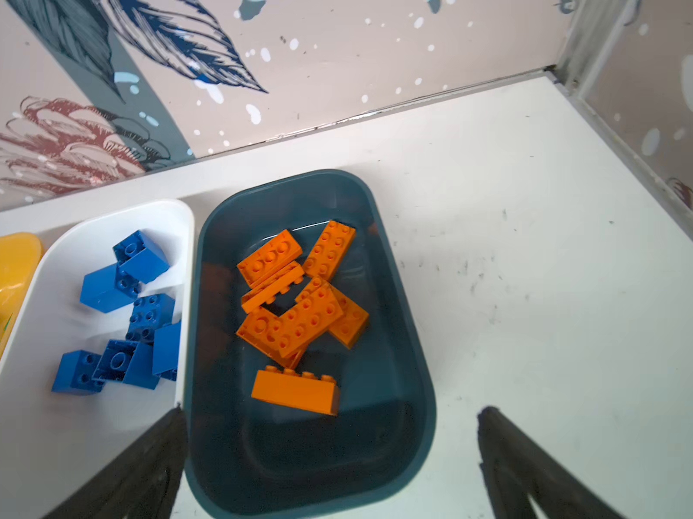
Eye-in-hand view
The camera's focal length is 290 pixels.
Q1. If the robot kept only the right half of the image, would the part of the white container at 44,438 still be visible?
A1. No

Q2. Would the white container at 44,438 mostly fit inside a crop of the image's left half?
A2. Yes

